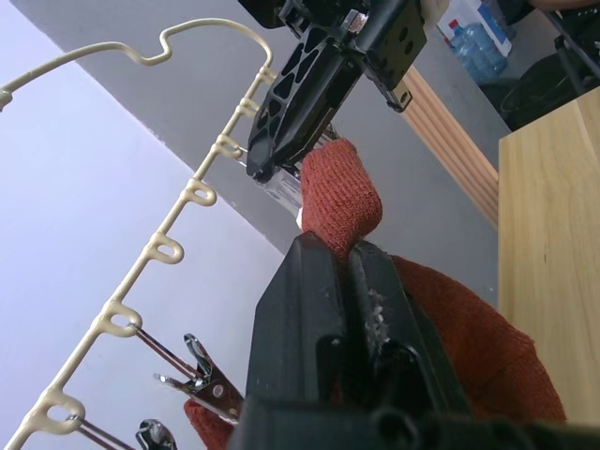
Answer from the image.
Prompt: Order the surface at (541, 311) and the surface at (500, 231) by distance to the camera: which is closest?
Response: The surface at (541, 311).

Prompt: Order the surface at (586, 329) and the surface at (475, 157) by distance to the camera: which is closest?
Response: The surface at (586, 329).

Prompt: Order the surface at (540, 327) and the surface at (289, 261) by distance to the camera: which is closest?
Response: The surface at (289, 261).

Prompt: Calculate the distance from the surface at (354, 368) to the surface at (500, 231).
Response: 42 centimetres.

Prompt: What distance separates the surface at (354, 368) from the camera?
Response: 6 centimetres.

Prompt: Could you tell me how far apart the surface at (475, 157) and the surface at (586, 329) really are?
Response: 25 centimetres.

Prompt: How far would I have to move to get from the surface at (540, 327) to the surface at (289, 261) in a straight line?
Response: 32 centimetres.

